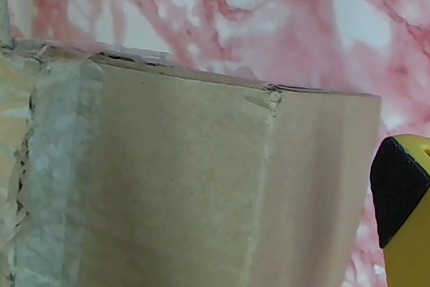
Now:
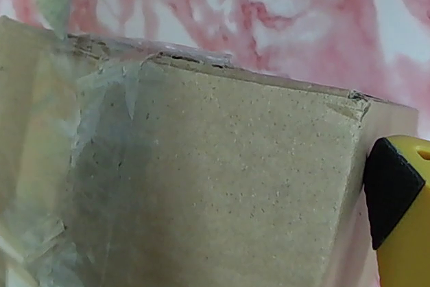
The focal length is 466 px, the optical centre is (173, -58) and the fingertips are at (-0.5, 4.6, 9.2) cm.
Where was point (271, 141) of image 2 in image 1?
[194, 130]
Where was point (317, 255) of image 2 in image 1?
[245, 235]
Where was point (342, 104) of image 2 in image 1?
[257, 96]
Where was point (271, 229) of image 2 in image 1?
[200, 211]
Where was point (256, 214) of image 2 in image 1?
[186, 197]
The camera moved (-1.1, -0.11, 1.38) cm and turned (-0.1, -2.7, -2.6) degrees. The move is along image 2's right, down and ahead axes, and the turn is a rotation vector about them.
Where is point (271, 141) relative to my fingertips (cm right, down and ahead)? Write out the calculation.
Match in image 1: (194, 130)
Lens distortion: too large to triangulate
Depth by eye ≈ 9.2 cm
Right of the camera ≈ 2.1 cm
Down from the camera ≈ 4.3 cm
From the fingertips = (right, down, depth) − fingertips = (2.1, 4.3, 9.2) − (-0.5, 4.6, 9.2) = (2.6, -0.3, 0.0) cm
Between the fingers? maybe
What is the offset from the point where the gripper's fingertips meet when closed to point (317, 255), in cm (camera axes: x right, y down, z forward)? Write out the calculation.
Match in image 1: (245, 235)
Lens distortion: too large to triangulate
Depth by eye ≈ 7.7 cm
Right of the camera ≈ 3.1 cm
Down from the camera ≈ 6.7 cm
From the fingertips = (right, down, depth) − fingertips = (3.1, 6.7, 7.7) − (-0.5, 4.6, 9.2) = (3.6, 2.1, -1.5) cm
Between the fingers? maybe
